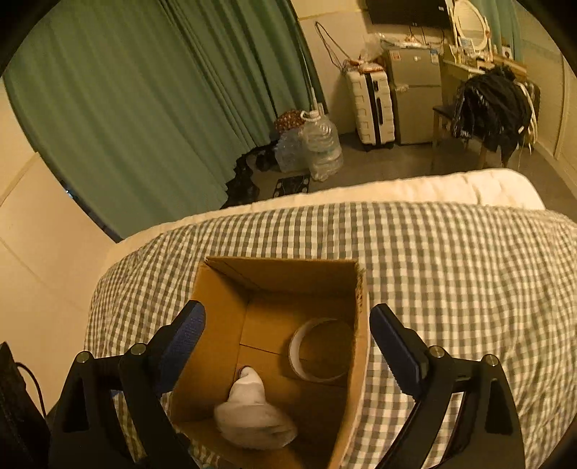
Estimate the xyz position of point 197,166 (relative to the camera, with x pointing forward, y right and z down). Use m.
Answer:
(1.385, -0.625, -0.525)

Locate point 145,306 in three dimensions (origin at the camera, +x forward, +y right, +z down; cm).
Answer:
(35.2, -27.5, 12.4)

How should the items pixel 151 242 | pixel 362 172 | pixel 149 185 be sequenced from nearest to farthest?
pixel 151 242 → pixel 149 185 → pixel 362 172

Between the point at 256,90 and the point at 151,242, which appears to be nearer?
the point at 151,242

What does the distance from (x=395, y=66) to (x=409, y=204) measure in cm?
141.9

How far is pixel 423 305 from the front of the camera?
0.766 ft

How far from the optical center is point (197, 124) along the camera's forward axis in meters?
1.418

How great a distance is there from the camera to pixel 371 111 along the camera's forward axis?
1.298m

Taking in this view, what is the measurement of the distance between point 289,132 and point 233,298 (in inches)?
67.13

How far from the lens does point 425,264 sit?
256mm

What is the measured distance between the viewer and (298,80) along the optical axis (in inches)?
63.34

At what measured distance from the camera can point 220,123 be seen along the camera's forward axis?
5.787ft

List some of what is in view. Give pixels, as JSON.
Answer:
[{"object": "tape ring", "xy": [317, 353]}]

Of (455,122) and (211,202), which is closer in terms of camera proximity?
(455,122)

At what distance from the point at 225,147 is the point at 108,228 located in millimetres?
1362

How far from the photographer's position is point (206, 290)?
0.256 meters

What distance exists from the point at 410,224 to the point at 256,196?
1.481m

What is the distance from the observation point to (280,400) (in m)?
0.233
